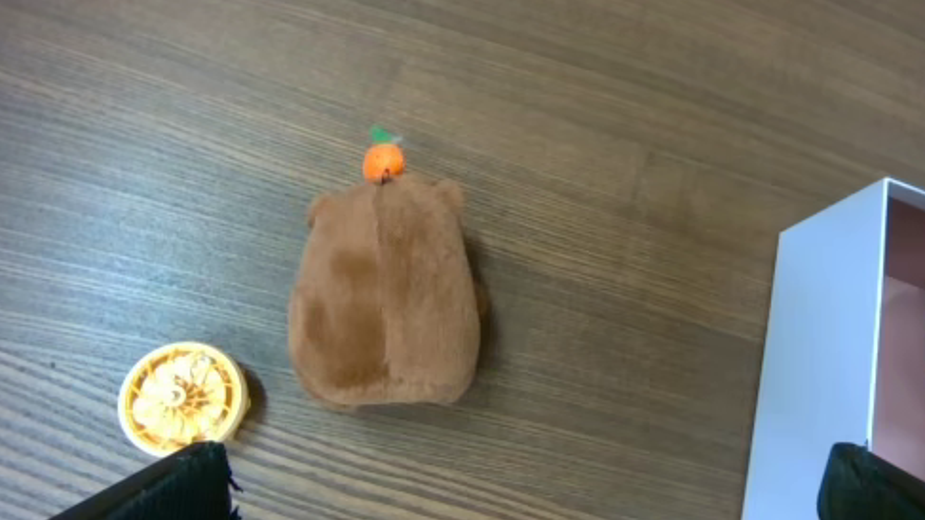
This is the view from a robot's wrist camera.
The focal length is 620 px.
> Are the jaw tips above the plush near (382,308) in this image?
no
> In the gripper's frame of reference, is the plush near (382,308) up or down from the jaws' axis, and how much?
down by 5.8 cm
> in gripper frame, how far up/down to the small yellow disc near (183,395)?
down by 10.3 cm
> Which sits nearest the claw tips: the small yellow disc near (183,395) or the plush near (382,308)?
plush
